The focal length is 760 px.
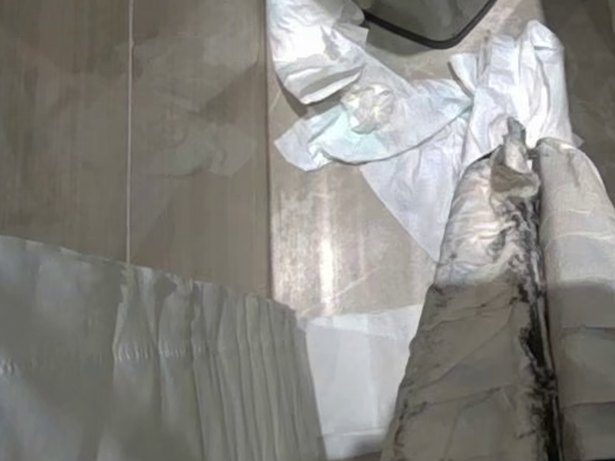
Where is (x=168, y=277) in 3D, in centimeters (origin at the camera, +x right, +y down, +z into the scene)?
(-7.0, 2.4, 41.9)

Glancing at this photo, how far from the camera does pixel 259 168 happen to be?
0.634m

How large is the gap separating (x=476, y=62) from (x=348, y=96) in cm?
12.2

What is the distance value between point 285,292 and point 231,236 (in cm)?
11.4

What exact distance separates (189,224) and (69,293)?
0.151 meters

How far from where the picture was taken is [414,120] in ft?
2.176

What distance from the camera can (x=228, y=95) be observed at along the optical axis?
21.95 inches

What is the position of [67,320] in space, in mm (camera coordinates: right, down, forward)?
(-94, 36, 330)

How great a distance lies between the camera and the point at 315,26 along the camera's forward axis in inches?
25.44

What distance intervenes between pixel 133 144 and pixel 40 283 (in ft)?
0.368

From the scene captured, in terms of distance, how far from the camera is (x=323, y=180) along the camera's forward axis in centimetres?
67.0

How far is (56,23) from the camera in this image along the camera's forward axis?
1.116 feet

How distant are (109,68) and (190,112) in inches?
4.14

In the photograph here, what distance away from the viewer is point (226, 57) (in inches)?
21.87

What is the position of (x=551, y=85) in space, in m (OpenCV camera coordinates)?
(0.214, -0.127, 0.636)

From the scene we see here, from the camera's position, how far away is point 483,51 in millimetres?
663

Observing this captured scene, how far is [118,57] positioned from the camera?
0.394m

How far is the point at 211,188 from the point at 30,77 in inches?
8.05
